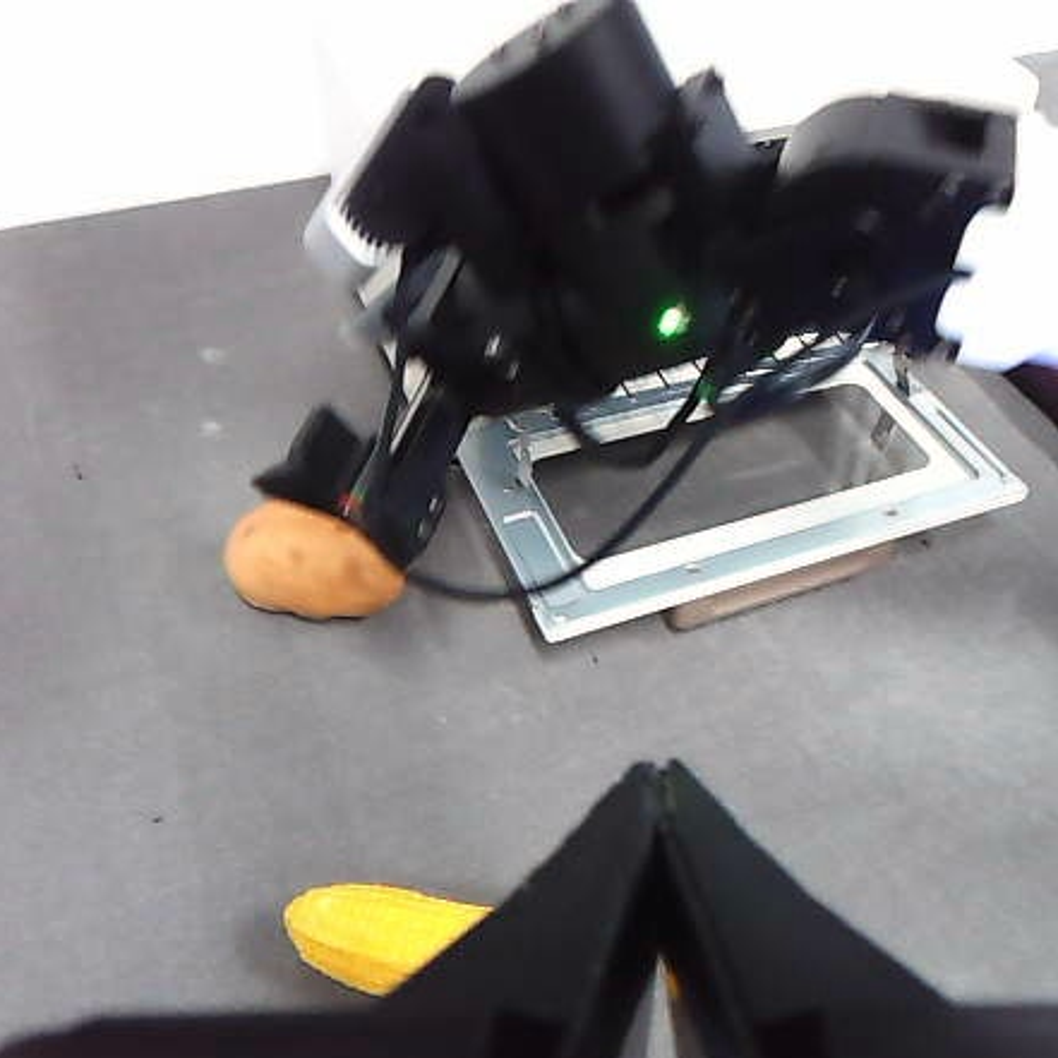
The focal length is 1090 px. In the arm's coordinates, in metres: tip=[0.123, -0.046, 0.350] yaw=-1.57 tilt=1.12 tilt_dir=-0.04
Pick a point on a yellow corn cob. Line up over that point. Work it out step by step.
Yellow corn cob: pixel (368, 934)
Where the gripper would land: below the image
Gap right in the image: about -0.093 m
Gap up in the image: about 0.132 m
Image right, in the arm's axes = (cos(yaw), sin(yaw)) = (cos(-1.57), sin(-1.57)) = (0.001, -1.000)
Image up, in the arm's axes = (-sin(yaw), cos(yaw)) = (1.000, 0.001)
Move = gap right * image right + gap up * image up = -0.093 * (0.001, -1.000) + 0.132 * (1.000, 0.001) = (0.132, 0.093) m
Target = tip + move = (0.123, -0.046) + (0.132, 0.093) = (0.255, 0.047) m
Length of the move = sqrt(0.132^2 + 0.093^2) = 0.161 m
Lined up to begin with (within 0.02 m)? 0.161 >= 0.02, so no
